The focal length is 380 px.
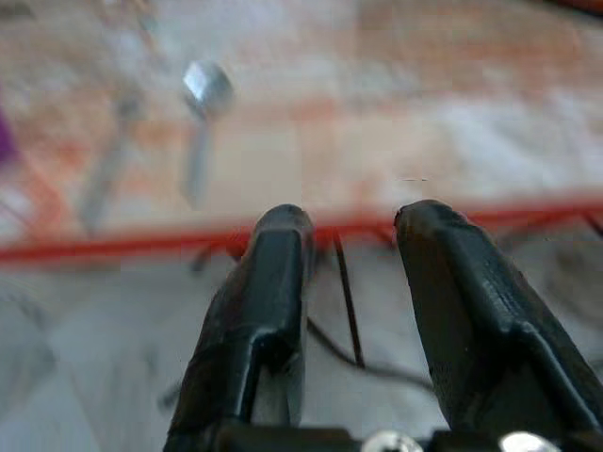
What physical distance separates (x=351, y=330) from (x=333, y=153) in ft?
2.205

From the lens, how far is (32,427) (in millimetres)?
797

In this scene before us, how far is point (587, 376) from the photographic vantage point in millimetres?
62

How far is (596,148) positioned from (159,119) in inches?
11.72

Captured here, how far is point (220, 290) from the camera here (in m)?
0.069

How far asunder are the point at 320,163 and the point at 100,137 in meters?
0.161

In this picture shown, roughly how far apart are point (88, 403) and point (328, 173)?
86.3 cm

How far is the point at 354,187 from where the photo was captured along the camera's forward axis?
217mm

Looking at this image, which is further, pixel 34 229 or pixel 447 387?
pixel 34 229

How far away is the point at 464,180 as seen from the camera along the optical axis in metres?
0.217

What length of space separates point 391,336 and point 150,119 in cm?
72.2

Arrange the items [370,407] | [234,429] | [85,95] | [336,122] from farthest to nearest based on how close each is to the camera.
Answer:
[370,407] → [85,95] → [336,122] → [234,429]

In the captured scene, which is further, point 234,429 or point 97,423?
point 97,423

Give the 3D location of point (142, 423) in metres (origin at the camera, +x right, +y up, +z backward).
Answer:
(-0.331, -0.425, -0.794)

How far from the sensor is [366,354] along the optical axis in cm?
82.8

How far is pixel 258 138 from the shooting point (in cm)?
25.7

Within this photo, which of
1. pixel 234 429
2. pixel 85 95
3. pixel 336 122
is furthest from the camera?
pixel 85 95

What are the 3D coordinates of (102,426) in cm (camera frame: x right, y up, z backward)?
(-41.6, -43.1, -79.4)

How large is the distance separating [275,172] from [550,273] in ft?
2.833

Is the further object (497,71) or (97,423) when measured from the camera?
(97,423)

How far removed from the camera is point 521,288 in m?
0.063

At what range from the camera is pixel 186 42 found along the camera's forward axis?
0.449 meters

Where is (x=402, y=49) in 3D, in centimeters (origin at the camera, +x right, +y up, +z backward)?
(11.0, 18.5, -40.4)
